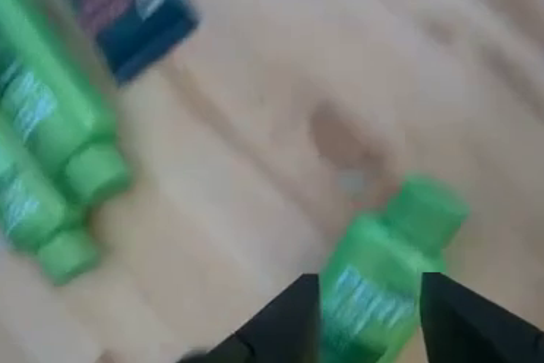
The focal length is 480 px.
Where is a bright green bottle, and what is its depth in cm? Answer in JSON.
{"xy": [19, 59], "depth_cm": 18.0}
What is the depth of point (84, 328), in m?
0.230
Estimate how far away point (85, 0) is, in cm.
17.8
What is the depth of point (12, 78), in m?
0.182
